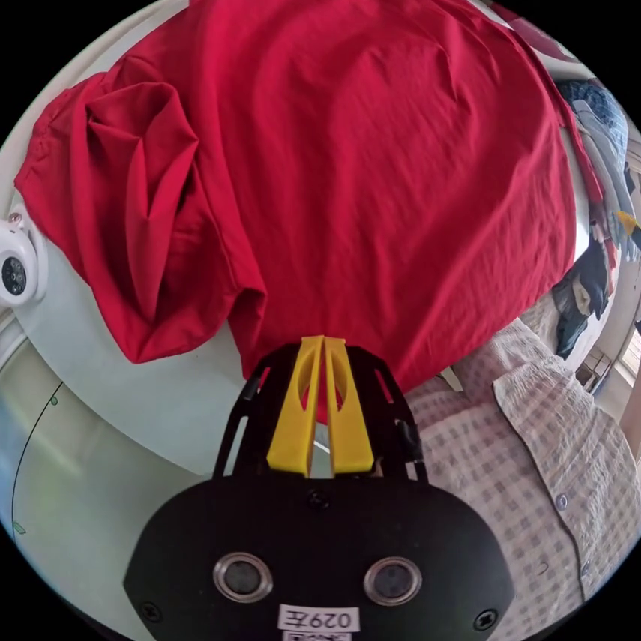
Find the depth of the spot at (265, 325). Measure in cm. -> Approximately 17.0 cm
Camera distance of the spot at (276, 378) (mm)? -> Approximately 90 mm
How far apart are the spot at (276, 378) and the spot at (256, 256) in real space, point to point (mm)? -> Approximately 91 mm
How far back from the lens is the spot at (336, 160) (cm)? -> Approximately 11.5 cm
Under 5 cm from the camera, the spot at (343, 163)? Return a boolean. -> False
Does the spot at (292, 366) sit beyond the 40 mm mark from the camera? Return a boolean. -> True
